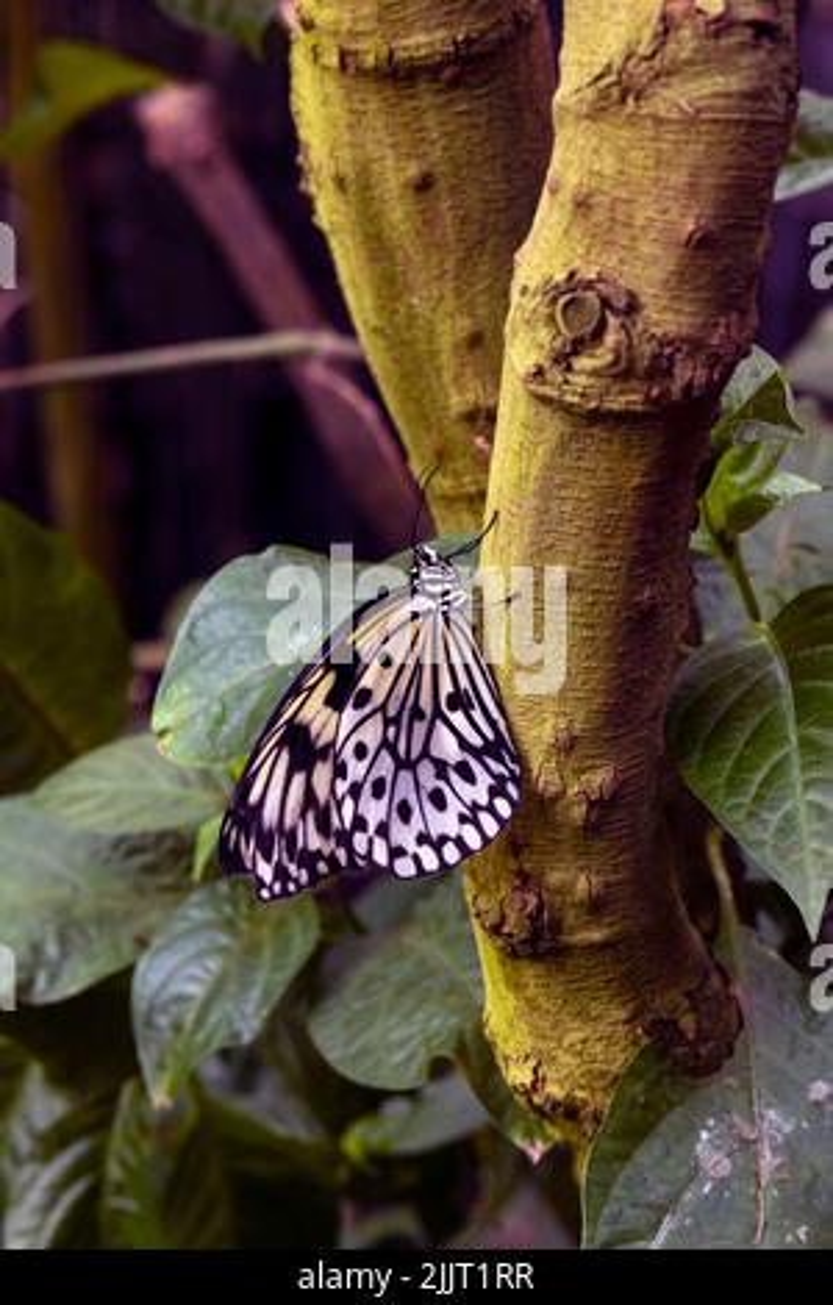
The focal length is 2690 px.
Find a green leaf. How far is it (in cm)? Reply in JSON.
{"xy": [256, 645], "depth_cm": 51.8}
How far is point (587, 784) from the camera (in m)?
0.47
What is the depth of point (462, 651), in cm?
49.3
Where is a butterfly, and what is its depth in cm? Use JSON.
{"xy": [379, 748], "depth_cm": 51.1}
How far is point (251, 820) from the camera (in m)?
0.53
